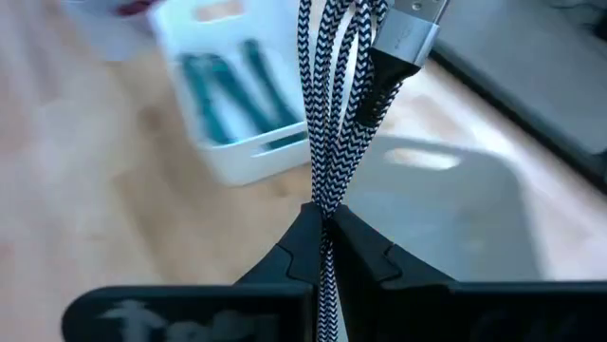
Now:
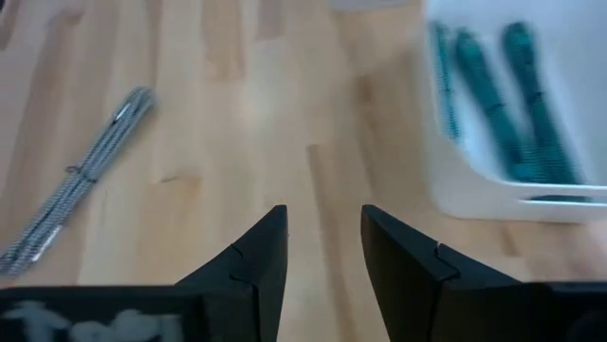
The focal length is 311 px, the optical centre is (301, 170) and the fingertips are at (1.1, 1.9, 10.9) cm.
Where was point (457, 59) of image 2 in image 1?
[212, 75]
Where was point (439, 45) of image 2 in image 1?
[188, 68]
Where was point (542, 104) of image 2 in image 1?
[274, 90]
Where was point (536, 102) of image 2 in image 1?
[272, 89]
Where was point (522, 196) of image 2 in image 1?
[261, 144]
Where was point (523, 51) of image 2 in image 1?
[255, 58]
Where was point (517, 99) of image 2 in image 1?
[261, 90]
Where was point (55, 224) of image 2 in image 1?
out of view
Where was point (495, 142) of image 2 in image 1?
[253, 122]
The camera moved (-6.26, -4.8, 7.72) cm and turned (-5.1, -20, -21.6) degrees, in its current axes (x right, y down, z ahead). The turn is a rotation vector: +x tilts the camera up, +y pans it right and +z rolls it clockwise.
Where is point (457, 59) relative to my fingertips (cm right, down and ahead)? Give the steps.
Match in image 1: (212, 75)
Lens distortion: small
Corrected for the turn = (212, 75) rotated by (5.1, 20, 21.6) degrees = (366, 40)
Shift in x = 366 − 457 = -91 px
Pixels from centre = 366 − 301 = 65 px
Depth = (focal length × move right − pixels from centre × move ahead) / shift = (311 × (-6.26) − 65 × 7.72) / (-91) = (-1946.86 − 501.8) / (-91) = -2448.66 / (-91) = 26.9 cm
Right of the camera = (x − centre x) × depth / focal length = (457 − 301) × 26.9 / 311 = 13.5 cm
Down from the camera = (y − centre y) × depth / focal length = (59 − 170) × 26.9 / 311 = -9.6 cm
Offset = (right, down, depth) − fingertips = (13.5, -9.6, 26.9) − (1.1, 1.9, 10.9) = (12.4, -11.5, 16.0) cm
If I closed now, would that point be between the fingertips? no
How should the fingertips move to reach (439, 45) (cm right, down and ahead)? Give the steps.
Match in image 1: (188, 68)
Lens distortion: small
Corrected for the turn = (188, 68) rotated by (5.1, 20, 21.6) degrees = (346, 27)
Shift in x = 346 − 439 = -93 px
Pixels from centre = 346 − 301 = 45 px
Depth = (focal length × move right − pixels from centre × move ahead) / shift = (311 × (-6.26) − 45 × 7.72) / (-93) = (-1946.86 − 347.4) / (-93) = -2294.26 / (-93) = 24.7 cm
Right of the camera ≈ 11.1 cm
Down from the camera ≈ -10.0 cm
Offset = (right, down, depth) − fingertips = (11.1, -10.0, 24.7) − (1.1, 1.9, 10.9) = (10.0, -11.9, 13.8) cm
If I closed now, would that point be between the fingertips? no
